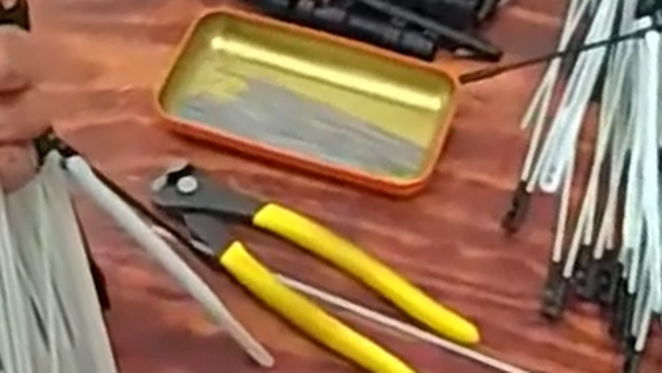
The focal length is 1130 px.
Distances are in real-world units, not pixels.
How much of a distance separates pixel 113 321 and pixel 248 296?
6.4cm

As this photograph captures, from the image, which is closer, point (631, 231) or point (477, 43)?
point (631, 231)

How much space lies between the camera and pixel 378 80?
1.932ft

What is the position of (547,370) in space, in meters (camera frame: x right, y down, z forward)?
(0.098, 0.083, 0.509)

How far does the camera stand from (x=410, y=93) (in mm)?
583

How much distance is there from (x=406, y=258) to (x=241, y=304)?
0.08m

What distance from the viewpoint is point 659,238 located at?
51.2 centimetres

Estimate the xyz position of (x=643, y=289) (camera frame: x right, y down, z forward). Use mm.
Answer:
(139, 46, 500)

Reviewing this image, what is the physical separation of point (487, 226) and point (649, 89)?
105 millimetres

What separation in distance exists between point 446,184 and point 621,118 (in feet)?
0.30

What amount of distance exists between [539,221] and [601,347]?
0.07 meters

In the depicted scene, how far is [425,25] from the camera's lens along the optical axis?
0.60 m

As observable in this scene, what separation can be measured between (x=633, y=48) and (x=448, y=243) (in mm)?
136

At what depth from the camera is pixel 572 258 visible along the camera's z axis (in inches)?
20.90

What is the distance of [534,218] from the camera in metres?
0.55

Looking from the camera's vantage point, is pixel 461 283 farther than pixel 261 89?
No

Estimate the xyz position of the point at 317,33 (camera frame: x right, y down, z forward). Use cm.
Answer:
(-0.7, -8.0, 59.8)

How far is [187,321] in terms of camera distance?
0.53 m

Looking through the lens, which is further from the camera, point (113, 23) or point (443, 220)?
point (113, 23)

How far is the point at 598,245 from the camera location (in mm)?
530

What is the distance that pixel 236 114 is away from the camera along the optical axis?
590mm
